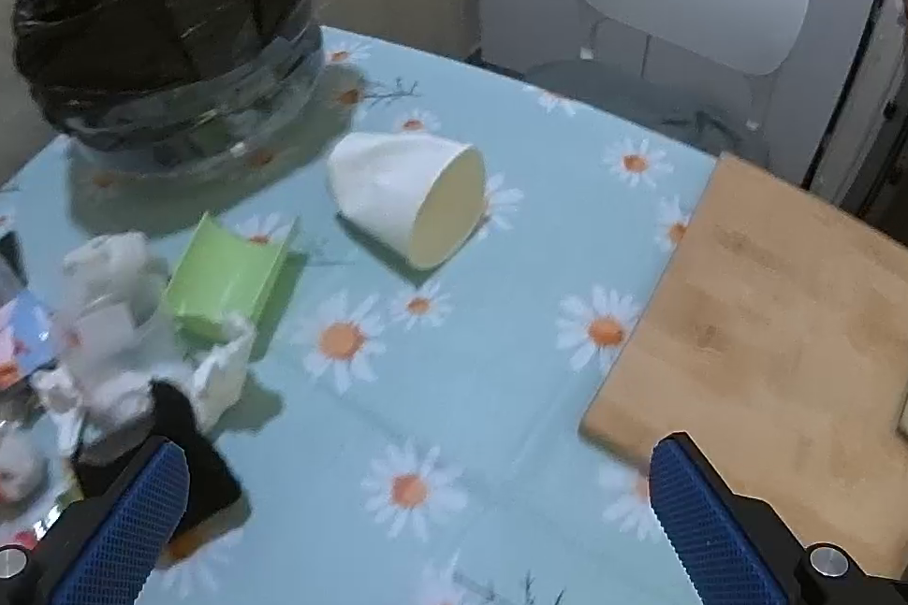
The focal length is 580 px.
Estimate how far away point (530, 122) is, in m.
0.452
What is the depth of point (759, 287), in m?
0.318
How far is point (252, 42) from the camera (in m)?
0.357
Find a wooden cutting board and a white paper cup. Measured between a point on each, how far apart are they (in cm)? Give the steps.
Wooden cutting board: at (775, 344), depth ~ 29.5 cm
White paper cup: at (411, 188), depth ~ 34.5 cm
Offset across the image ~ 23.7 cm
Depth offset = 34.5 - 29.5 = 5.0 cm
Distance = sqrt(offset across the image**2 + depth offset**2) = sqrt(23.7**2 + 5.0**2) = 24.2 cm
